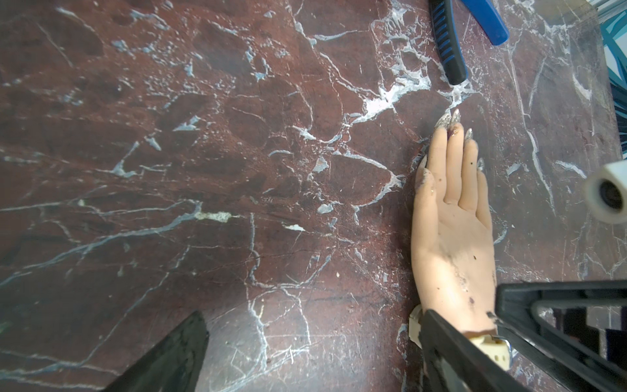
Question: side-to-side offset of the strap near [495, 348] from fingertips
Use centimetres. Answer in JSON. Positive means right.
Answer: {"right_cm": 12.8}

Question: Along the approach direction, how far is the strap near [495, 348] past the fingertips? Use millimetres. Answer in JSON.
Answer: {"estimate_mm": 29}

